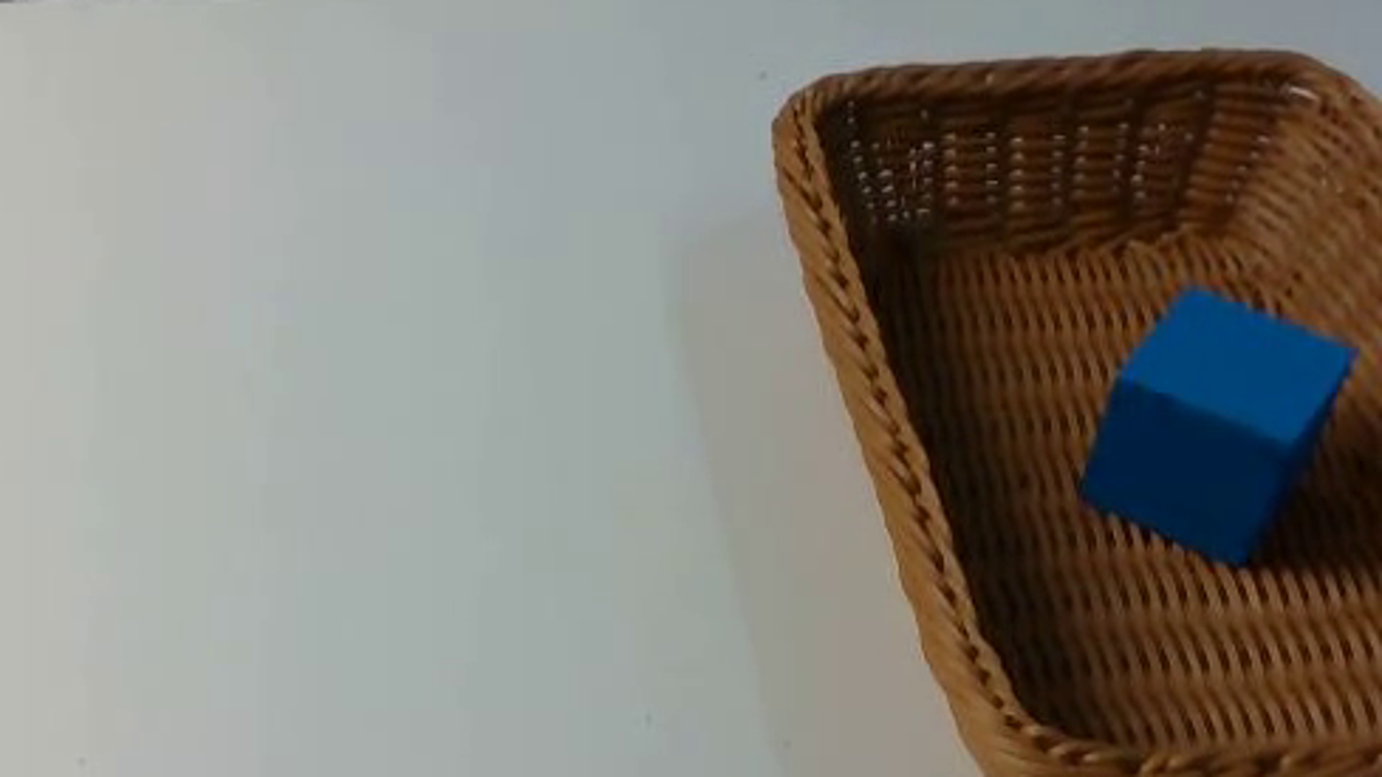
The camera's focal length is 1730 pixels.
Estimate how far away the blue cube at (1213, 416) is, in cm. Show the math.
Actual size ≈ 6.9 cm
Edge pixels: (1161, 533), (1260, 314)
Size in the image = √((1260 - 1161)² + (533 - 314)²) = 240 px
Depth = focal length · actual size / size in the image = 1730 · 6.9 / 240 = 49.7 cm
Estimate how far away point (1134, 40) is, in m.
0.717
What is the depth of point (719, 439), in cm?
57.5
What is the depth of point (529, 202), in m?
0.663
